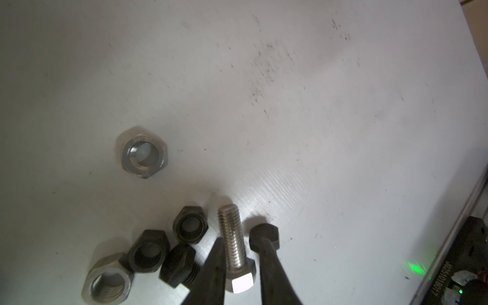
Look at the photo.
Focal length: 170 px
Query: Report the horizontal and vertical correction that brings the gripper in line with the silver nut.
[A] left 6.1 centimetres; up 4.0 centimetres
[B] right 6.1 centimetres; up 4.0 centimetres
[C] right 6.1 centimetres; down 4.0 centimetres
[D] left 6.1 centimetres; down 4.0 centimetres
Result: [A]
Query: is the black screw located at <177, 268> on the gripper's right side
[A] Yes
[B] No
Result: [B]
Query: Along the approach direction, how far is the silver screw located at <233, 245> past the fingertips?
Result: 1.3 centimetres
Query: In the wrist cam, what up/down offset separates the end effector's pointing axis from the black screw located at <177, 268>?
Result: down 1.5 centimetres
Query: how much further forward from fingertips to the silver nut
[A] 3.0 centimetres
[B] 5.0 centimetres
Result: [A]
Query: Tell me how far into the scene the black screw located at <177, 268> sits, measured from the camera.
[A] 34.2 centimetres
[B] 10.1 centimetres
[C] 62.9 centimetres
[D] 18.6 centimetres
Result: [B]
